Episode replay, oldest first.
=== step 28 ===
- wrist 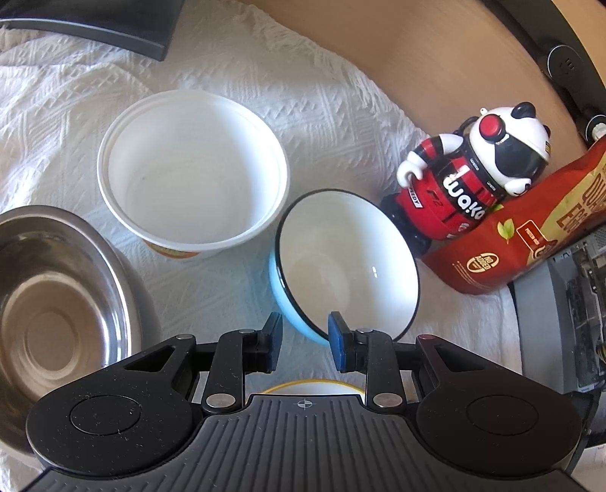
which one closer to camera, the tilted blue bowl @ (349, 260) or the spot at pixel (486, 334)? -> The tilted blue bowl @ (349, 260)
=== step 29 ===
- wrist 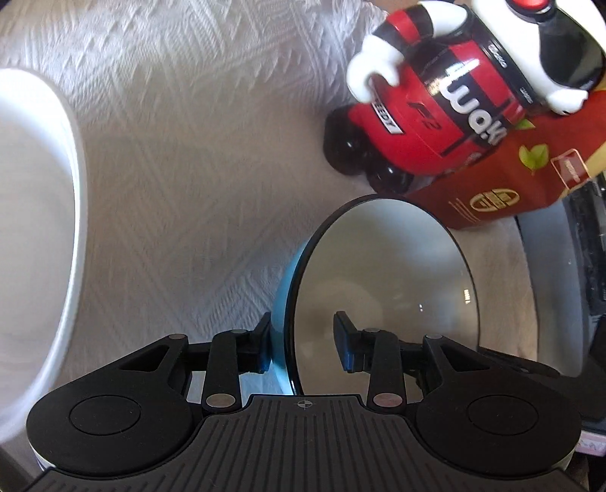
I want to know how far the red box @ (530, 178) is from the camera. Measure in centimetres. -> 16.8 centimeters
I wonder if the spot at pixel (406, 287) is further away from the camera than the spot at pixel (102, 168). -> Yes
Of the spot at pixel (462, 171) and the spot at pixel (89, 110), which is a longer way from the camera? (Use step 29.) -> The spot at pixel (462, 171)
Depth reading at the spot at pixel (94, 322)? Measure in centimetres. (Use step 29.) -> 11.5 centimeters
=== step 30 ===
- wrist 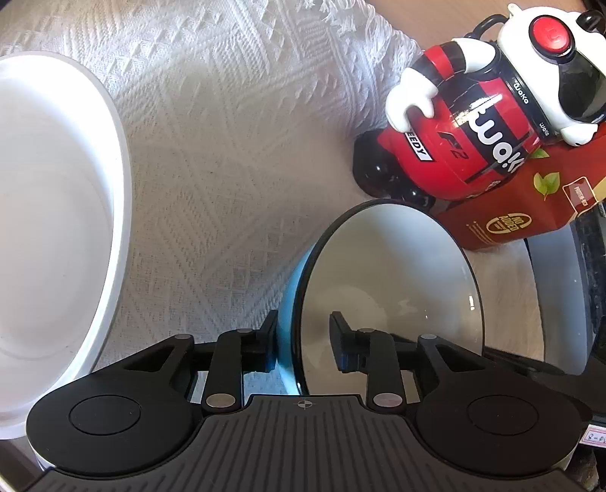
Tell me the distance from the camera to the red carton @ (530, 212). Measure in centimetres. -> 19.0 centimeters
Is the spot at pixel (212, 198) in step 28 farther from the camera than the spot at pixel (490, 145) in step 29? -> Yes
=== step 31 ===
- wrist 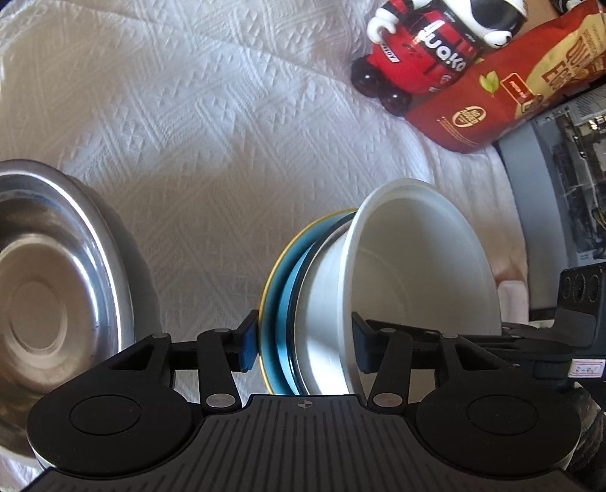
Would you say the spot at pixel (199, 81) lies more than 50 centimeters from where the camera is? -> No
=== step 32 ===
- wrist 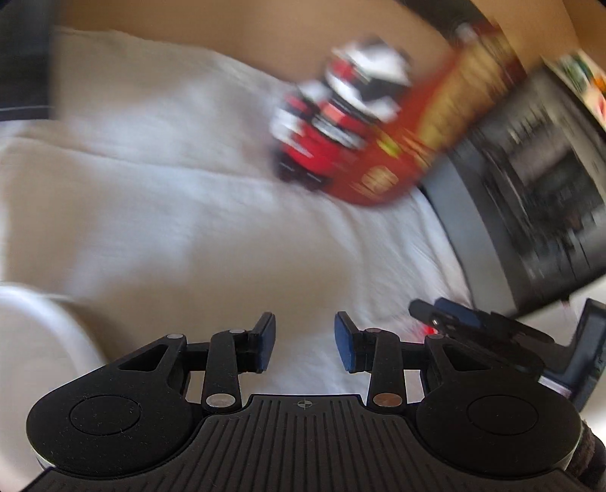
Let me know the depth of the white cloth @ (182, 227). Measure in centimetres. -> 29.8 centimeters
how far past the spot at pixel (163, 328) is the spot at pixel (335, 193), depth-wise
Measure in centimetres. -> 18.7 centimeters
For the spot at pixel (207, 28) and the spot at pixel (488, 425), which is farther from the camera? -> The spot at pixel (207, 28)
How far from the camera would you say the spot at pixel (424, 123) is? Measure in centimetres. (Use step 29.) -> 14.4 centimeters
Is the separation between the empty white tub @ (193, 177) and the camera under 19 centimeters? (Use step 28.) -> No
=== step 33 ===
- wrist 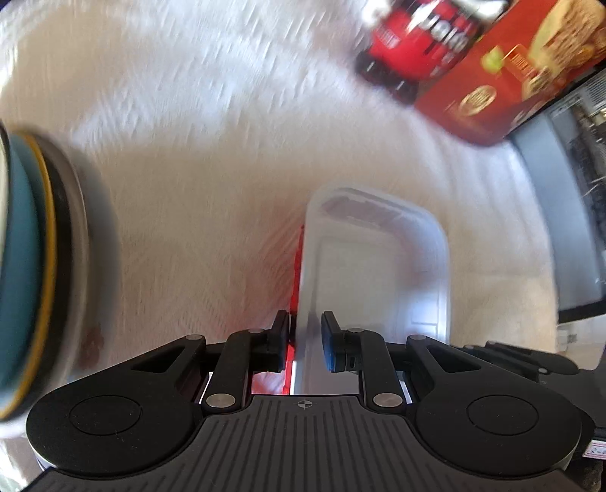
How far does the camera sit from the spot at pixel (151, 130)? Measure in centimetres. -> 18.2 centimeters
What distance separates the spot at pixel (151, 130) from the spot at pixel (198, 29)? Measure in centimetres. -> 12.4 centimeters
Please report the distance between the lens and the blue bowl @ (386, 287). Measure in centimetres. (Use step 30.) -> 18.6 centimeters
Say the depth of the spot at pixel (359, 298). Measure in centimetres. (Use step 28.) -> 27.1 centimeters
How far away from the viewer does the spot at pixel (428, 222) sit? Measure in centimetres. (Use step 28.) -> 30.3 centimeters
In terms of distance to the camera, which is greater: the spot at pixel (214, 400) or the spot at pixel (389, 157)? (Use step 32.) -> The spot at pixel (389, 157)
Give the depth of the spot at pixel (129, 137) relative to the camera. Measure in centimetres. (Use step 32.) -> 27.2 centimeters
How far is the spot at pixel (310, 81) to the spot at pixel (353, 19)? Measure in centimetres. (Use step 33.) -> 13.2 centimeters
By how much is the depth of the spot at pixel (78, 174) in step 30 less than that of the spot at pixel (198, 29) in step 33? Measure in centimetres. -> 8.4 centimeters
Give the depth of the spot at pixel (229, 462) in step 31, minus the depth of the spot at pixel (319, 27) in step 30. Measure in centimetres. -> -12.3 centimeters
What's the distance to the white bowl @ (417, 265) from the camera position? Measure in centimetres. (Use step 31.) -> 17.8 centimeters
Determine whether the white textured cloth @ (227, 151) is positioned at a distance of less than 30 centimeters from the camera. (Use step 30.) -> Yes
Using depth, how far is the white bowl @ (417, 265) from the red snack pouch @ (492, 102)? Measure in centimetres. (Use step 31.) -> 24.3 centimeters
